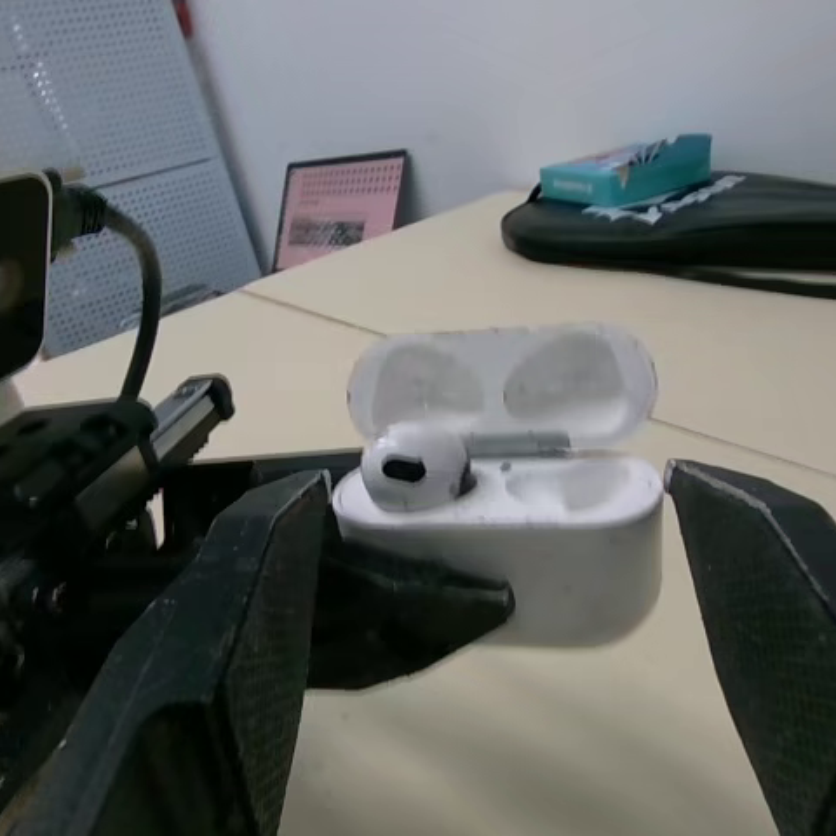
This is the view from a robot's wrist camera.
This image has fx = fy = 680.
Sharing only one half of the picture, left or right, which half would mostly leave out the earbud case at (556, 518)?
left
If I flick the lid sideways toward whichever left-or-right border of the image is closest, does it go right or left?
right
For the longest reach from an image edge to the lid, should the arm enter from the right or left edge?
left
